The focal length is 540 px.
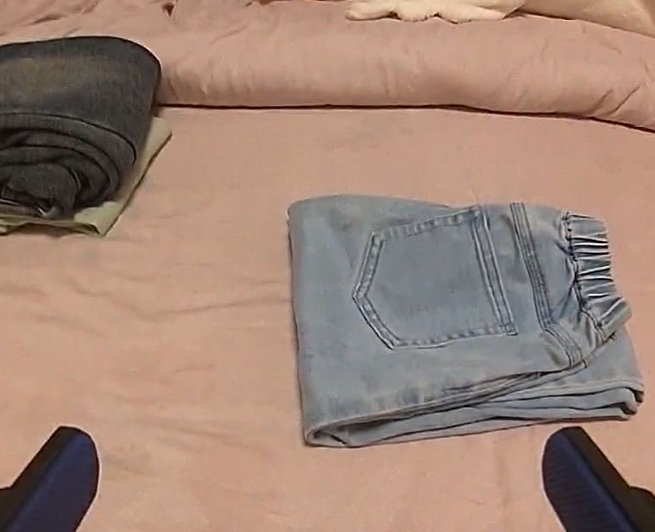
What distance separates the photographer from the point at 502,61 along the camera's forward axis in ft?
1.874

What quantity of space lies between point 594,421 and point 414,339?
0.441 feet

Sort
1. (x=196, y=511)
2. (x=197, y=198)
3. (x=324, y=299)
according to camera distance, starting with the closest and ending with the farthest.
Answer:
(x=196, y=511) → (x=324, y=299) → (x=197, y=198)

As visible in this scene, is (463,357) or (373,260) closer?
(463,357)

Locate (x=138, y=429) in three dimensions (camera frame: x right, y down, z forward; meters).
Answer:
(-0.118, 0.102, 0.308)

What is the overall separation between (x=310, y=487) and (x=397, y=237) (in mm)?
184

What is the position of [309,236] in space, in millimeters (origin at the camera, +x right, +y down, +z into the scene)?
(-13, -22, 386)

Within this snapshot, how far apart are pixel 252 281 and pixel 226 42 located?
0.327 m

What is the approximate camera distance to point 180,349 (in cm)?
35.6

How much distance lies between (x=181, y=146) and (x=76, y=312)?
237 millimetres

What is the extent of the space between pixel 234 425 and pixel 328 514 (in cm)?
8.1

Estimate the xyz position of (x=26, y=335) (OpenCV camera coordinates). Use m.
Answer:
(-0.229, 0.051, 0.359)

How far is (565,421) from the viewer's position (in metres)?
0.313

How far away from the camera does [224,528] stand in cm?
26.5

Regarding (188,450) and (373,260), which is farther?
(373,260)

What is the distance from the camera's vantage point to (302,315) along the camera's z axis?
1.112 ft

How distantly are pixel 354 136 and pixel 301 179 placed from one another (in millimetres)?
95

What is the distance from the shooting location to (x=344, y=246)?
385 mm

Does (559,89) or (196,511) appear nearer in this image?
(196,511)

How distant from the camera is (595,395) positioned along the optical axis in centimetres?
31.1

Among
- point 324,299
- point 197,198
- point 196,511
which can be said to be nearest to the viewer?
point 196,511

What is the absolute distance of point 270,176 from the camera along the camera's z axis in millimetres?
504

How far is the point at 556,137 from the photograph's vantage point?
1.839 feet
